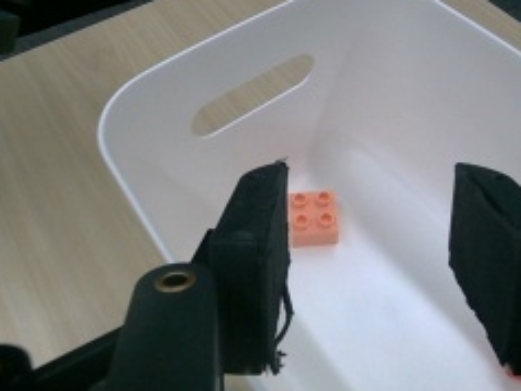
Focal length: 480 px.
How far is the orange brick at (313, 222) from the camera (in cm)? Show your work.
True size ~ 3.5 cm
Edges: (312, 192), (315, 245)
Size in pixels = sqrt((315 - 312)**2 + (245 - 192)**2) = 53 px
Distance = focal length * true size / size in pixels = 480 * 3.5 / 53 = 31.7 cm
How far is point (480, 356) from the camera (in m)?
0.29
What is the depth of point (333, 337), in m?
0.29
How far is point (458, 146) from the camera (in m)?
0.29
